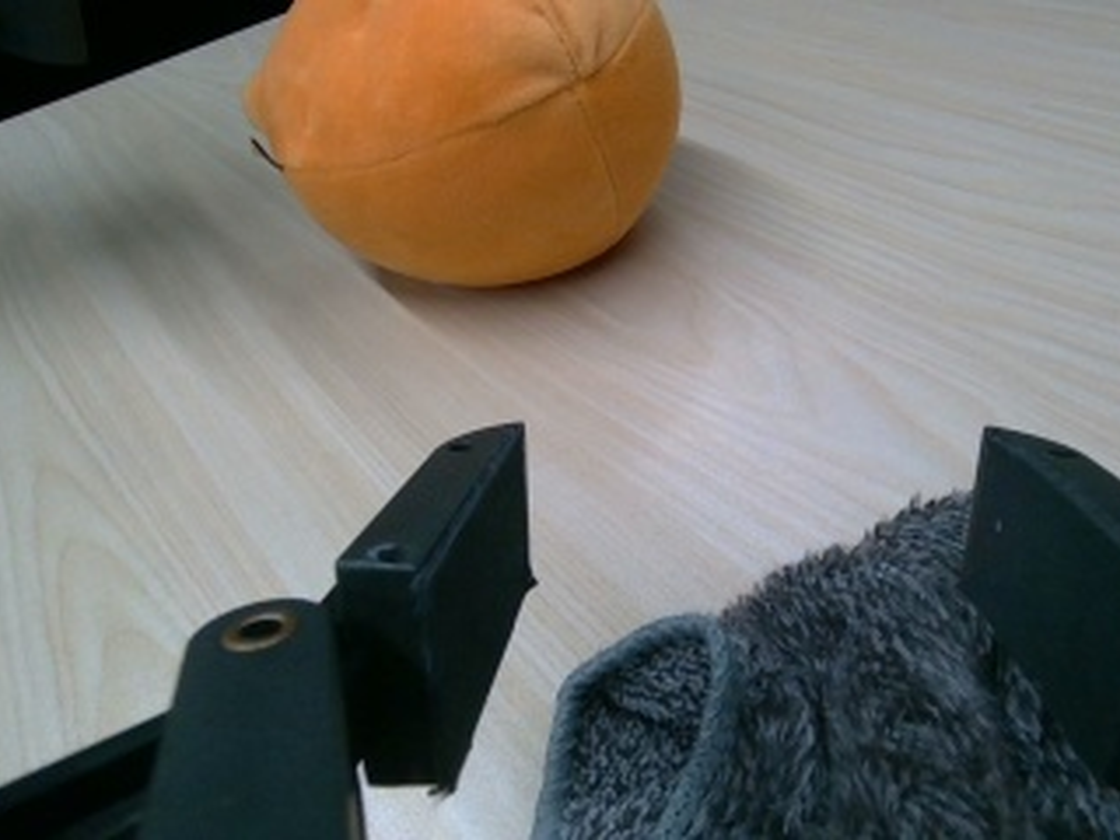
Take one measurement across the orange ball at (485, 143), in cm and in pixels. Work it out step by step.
Actual size ~ 12.5 cm
Endpoints: (267, 143), (673, 143)
Size in pixels = 673 - 267 = 406 px
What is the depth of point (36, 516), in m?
0.219
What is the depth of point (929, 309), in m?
0.228
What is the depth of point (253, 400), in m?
0.243
